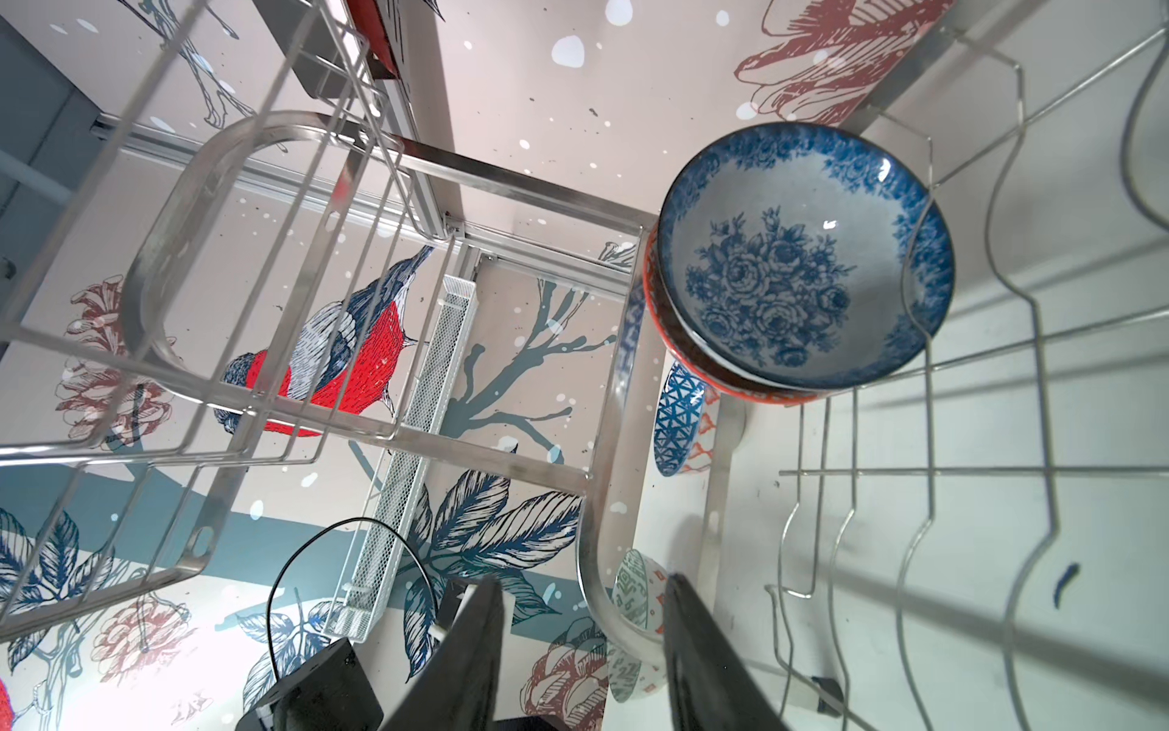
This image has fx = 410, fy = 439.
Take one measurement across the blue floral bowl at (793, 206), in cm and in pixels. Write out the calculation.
True size ≈ 11.2 cm
Opposite edges: (656, 253), (904, 258)
Apparent size = sqrt((904 - 656)^2 + (258 - 253)^2) = 248 px
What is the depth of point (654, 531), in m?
0.52
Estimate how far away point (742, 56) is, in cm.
34.1
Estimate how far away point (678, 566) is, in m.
0.44
